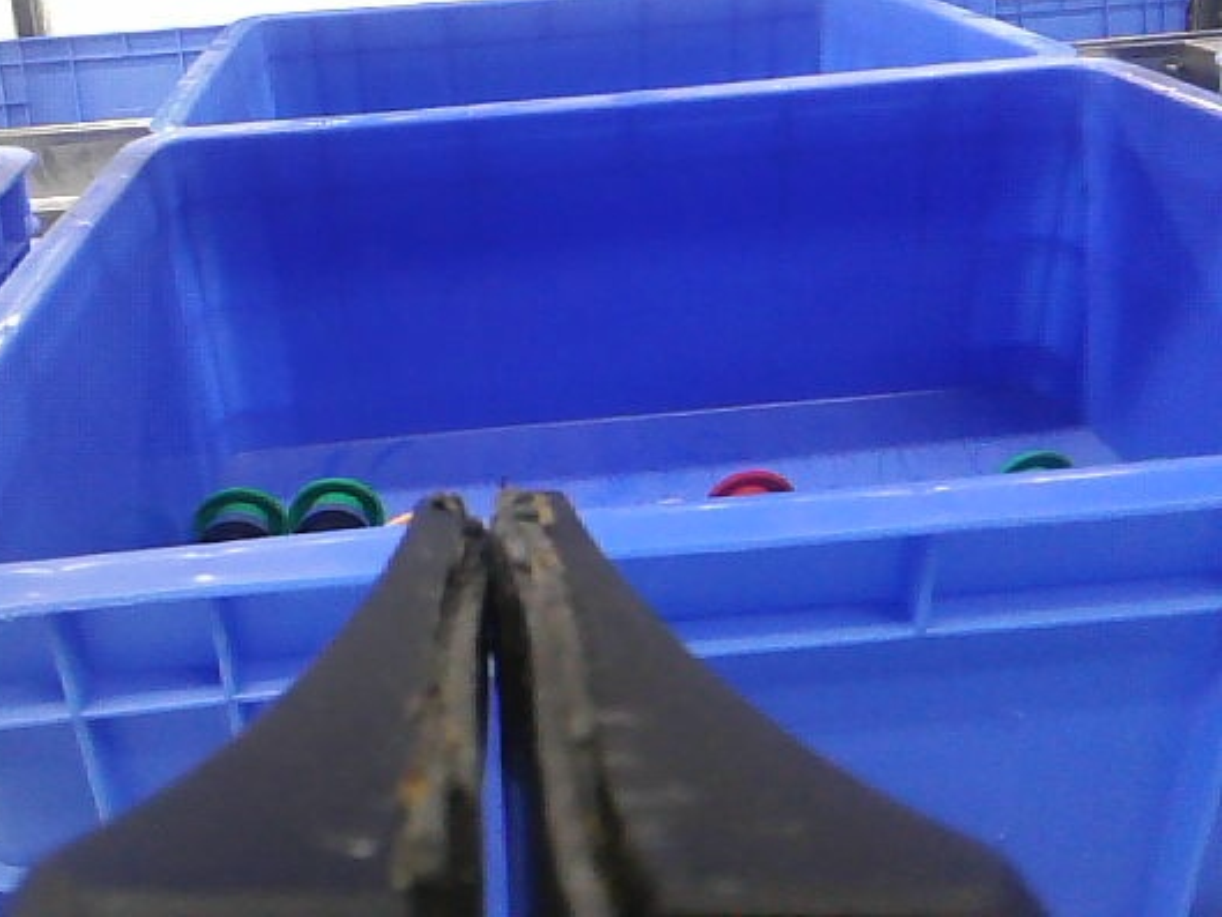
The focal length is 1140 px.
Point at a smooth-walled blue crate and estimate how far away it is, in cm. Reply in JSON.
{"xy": [356, 61], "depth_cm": 77.3}
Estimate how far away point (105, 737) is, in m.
0.220
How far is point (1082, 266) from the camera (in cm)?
51.4
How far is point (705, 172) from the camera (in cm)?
50.3
